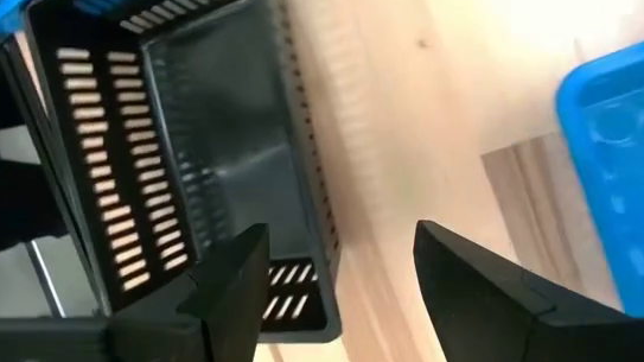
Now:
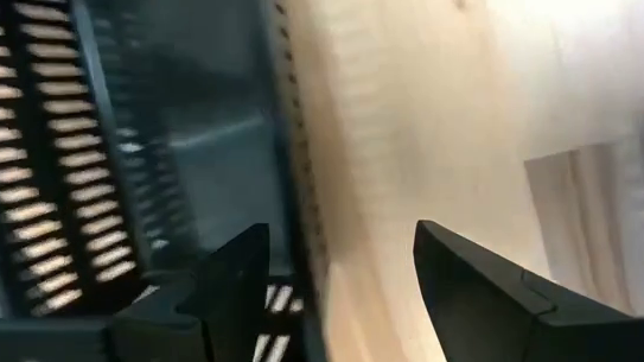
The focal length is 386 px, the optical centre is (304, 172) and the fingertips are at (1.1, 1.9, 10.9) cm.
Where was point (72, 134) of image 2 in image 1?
[146, 157]
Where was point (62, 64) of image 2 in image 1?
[136, 106]
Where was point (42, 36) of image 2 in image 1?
[123, 86]
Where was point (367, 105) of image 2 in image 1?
[360, 122]
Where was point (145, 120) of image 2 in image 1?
[193, 143]
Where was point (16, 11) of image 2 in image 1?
[110, 71]
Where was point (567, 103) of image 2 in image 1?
[506, 111]
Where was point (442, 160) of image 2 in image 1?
[420, 160]
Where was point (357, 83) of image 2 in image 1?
[352, 106]
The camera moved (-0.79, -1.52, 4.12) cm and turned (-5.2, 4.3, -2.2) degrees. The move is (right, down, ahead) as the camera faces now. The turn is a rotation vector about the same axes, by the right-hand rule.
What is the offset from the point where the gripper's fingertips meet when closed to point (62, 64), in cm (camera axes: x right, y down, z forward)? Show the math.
Same point in image 1: (136, 106)
Lens distortion: small
With the camera's turn undone = (136, 106) rotated by (5.2, -4.3, 2.2) degrees = (100, 59)
Shift in x = 100 - 62 = 38 px
Pixels from centre = 100 - 304 = -204 px
Depth = (focal length × move right - pixels from centre × move ahead) / shift = (386 × (-0.79) - (-204) × 4.12) / 38 = (-304.94 - (-840.48)) / 38 = 535.54 / 38 = 14.1 cm
Right of the camera ≈ -9.0 cm
Down from the camera ≈ -4.0 cm
From the fingertips = (right, down, depth) - fingertips = (-9.0, -4.0, 14.1) - (1.1, 1.9, 10.9) = (-10.1, -5.9, 3.2) cm
Between the fingers? no
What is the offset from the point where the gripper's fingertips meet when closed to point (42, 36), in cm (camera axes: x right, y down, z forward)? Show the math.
Same point in image 1: (123, 86)
Lens distortion: small
With the camera's turn undone = (123, 86) rotated by (5.2, -4.3, 2.2) degrees = (85, 36)
Shift in x = 85 - 42 = 43 px
Pixels from centre = 85 - 304 = -219 px
Depth = (focal length × move right - pixels from centre × move ahead) / shift = (386 × (-0.79) - (-219) × 4.12) / 43 = (-304.94 - (-902.28)) / 43 = 597.34 / 43 = 13.9 cm
Right of the camera ≈ -9.6 cm
Down from the camera ≈ -5.0 cm
From the fingertips = (right, down, depth) - fingertips = (-9.6, -5.0, 13.9) - (1.1, 1.9, 10.9) = (-10.7, -6.9, 3.0) cm
Between the fingers? no
